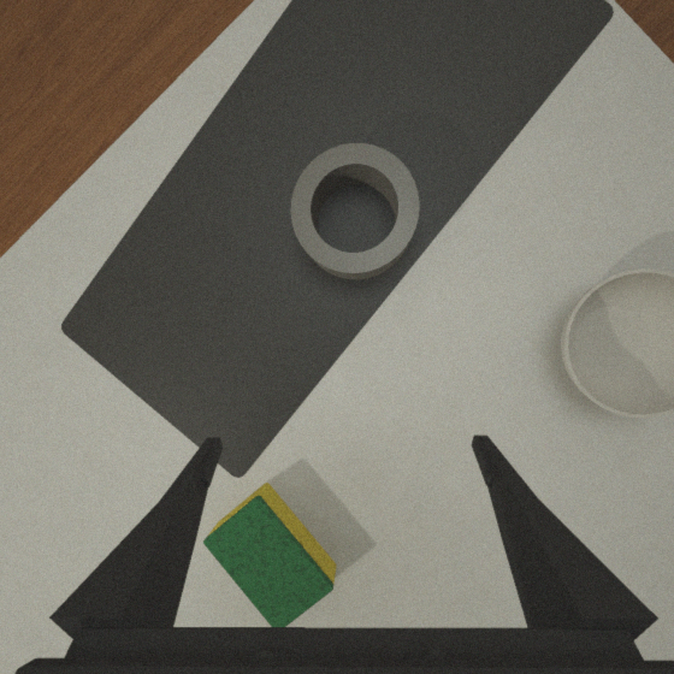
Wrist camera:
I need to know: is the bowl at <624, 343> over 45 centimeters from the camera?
no
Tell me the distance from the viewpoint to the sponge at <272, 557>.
35.0 centimeters
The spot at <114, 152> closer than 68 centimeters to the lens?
yes
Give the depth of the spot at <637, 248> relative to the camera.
34.4 centimeters
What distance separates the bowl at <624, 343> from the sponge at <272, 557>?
38.7 centimeters
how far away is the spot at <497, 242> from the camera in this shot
35.5 centimeters
